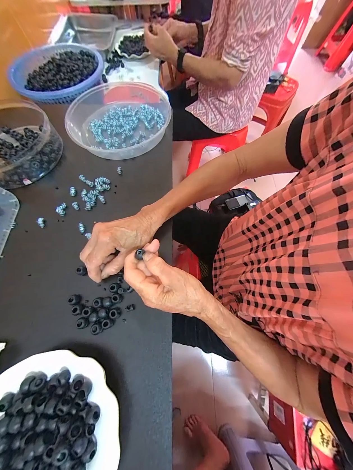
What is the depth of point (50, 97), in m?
0.479
